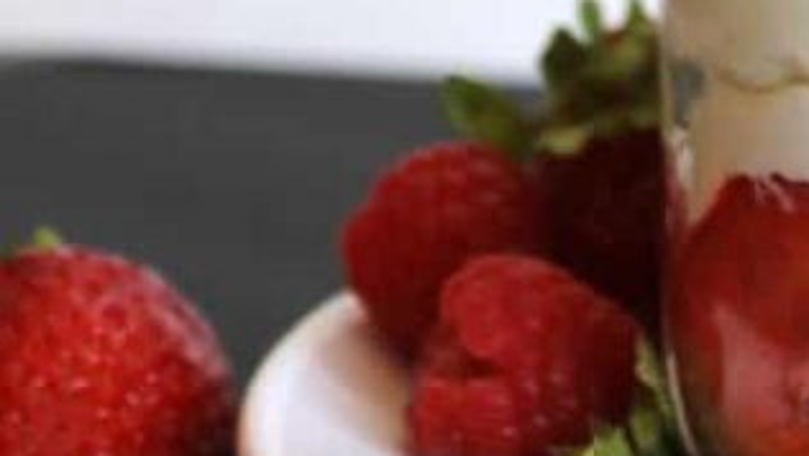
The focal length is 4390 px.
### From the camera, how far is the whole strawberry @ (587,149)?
0.440 m

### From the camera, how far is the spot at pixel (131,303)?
0.416 m

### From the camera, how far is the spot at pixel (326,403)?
0.422 m

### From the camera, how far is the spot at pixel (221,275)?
0.512 m

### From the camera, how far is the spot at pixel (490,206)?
0.434 m

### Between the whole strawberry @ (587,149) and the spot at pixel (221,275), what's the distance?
0.088 m

